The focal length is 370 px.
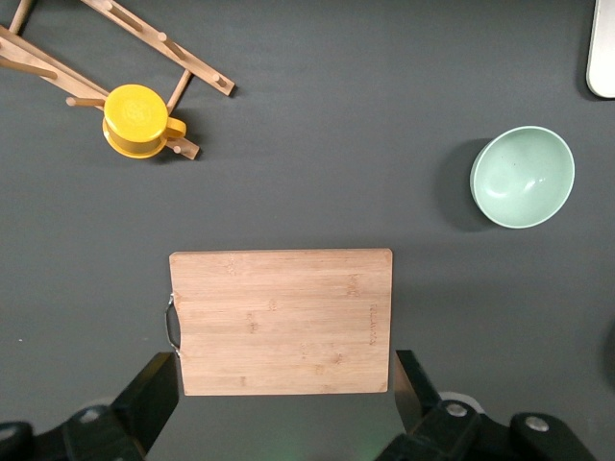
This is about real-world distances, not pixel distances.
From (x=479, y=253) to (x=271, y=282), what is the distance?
32.2cm

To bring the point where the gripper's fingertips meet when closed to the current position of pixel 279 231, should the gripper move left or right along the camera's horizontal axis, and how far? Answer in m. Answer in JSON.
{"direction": "left", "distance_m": 0.037}

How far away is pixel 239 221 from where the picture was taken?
0.56 meters

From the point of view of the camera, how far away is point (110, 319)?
59.1 centimetres

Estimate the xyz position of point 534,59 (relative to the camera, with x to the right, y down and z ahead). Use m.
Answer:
(0.312, -0.244, 0.513)

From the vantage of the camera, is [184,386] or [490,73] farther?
[184,386]

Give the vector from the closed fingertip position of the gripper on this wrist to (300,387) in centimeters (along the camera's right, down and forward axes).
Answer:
(-0.6, 19.0, 44.7)

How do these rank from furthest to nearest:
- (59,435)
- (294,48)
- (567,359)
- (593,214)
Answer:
1. (567,359)
2. (593,214)
3. (294,48)
4. (59,435)

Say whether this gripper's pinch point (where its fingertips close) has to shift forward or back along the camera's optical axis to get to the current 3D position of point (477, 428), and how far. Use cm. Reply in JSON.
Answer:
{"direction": "back", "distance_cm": 6.6}

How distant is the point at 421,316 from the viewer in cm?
59.3

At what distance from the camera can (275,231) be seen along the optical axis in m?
0.56

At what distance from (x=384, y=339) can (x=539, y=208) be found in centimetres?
29.7

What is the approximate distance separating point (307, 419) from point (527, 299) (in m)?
0.41

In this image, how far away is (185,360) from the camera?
59.9cm

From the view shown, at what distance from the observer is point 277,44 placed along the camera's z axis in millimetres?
506

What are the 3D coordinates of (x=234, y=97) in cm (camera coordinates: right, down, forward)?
(-10.6, -19.2, 52.0)

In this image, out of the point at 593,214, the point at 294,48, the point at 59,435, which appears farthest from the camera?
the point at 593,214

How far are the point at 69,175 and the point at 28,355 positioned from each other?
1.022 ft

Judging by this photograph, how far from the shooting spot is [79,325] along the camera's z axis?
0.59 meters

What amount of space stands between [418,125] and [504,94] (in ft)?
0.42

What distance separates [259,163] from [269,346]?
286 mm

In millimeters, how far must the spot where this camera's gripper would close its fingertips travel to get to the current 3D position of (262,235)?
408

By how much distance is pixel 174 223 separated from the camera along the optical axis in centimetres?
55.8

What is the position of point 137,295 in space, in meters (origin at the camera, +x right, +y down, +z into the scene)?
(-0.271, 0.095, 0.582)

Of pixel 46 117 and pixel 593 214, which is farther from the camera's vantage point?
pixel 593 214

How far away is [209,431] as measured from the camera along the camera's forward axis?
0.64 meters

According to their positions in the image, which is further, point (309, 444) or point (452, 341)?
point (309, 444)
